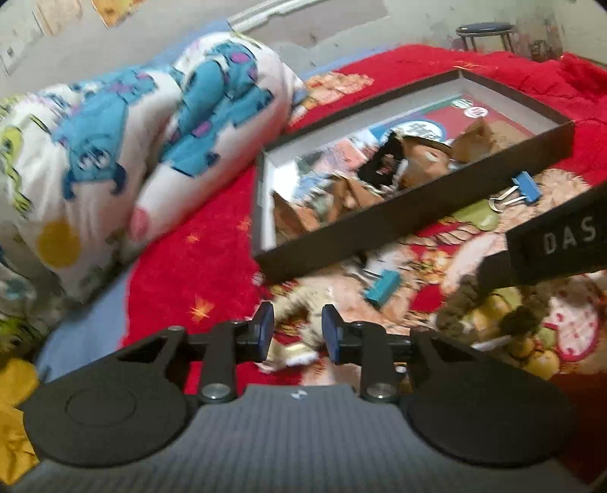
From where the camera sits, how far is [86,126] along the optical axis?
0.325m

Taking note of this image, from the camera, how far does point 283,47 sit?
100.4cm

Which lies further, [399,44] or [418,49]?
[399,44]

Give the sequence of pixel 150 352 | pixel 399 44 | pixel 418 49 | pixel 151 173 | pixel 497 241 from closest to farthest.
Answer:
1. pixel 150 352
2. pixel 497 241
3. pixel 151 173
4. pixel 418 49
5. pixel 399 44

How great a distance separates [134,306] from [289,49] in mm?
1171

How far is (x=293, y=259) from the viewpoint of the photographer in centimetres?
21.9

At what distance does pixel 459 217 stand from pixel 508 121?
0.537ft

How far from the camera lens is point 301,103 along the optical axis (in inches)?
23.39

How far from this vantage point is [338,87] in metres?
0.567

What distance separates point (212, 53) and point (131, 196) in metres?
0.285

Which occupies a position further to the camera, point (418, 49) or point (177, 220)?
point (418, 49)

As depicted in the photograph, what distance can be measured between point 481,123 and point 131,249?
1.679 feet

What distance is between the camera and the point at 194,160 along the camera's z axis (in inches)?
15.71

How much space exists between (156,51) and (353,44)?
2.868ft

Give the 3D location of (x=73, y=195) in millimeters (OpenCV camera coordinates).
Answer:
(-334, -67, 315)

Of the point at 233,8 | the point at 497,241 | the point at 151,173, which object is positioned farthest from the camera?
the point at 233,8

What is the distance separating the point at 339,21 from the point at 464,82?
1.022 metres

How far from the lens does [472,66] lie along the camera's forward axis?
1.195 ft

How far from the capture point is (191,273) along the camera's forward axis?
0.294 meters

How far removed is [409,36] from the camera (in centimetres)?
107.0

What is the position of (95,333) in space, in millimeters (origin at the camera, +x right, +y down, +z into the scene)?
(-316, 142, 337)

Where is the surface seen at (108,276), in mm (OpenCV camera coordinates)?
(-349, 65, 427)

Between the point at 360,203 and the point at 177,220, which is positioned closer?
the point at 360,203
